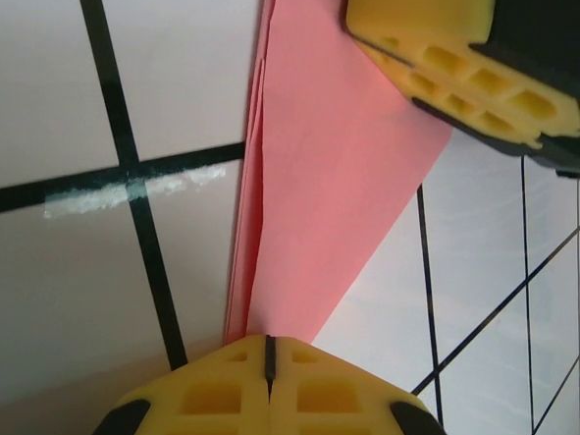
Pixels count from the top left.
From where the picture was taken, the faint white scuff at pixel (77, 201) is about 3 inches away.
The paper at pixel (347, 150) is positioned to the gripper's right.
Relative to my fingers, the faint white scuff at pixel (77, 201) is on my left.
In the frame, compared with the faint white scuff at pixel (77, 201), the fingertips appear lower.
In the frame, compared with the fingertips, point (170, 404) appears lower.
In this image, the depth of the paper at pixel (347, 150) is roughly 4 inches.
